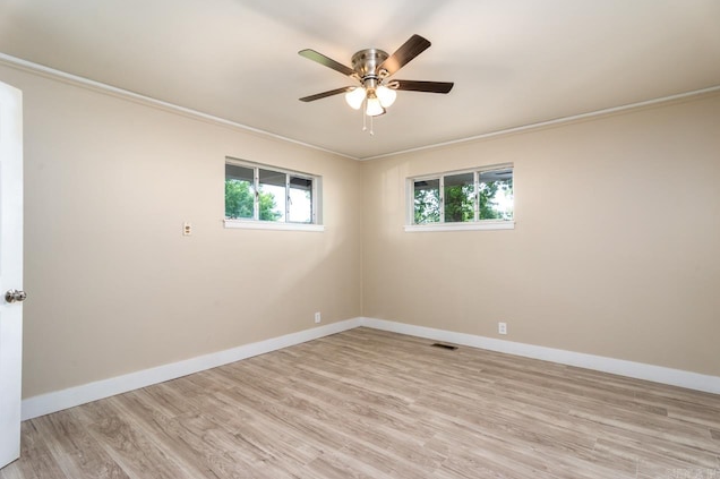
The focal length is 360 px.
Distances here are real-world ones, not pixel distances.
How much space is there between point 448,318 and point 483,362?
2.81 ft

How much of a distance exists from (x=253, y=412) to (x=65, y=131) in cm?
253

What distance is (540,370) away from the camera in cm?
345

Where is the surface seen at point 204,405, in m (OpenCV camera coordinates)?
(-1.18, 1.26, 2.71)

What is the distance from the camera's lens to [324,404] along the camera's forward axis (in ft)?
8.97

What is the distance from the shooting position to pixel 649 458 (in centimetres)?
205

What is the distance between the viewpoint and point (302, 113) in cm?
348

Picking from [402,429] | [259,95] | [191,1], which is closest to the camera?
[191,1]

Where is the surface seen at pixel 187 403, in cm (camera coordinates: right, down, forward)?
(-133, 126, 275)

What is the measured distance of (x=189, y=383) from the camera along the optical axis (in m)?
3.15

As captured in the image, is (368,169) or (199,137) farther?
(368,169)

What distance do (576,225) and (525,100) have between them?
1380 millimetres

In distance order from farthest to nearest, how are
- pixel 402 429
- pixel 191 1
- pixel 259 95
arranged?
pixel 259 95, pixel 402 429, pixel 191 1

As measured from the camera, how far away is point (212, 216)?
11.8ft

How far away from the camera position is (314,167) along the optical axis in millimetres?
4690

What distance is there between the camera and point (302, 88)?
2925mm

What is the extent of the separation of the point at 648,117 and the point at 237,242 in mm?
4140

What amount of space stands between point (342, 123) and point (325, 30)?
1.65 meters

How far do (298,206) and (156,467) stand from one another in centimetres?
314

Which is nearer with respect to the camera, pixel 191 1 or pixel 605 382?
pixel 191 1

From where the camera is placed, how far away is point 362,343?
4.41 meters

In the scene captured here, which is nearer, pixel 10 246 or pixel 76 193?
pixel 10 246

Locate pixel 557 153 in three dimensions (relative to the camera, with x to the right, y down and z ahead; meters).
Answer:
(2.06, -0.90, 3.73)
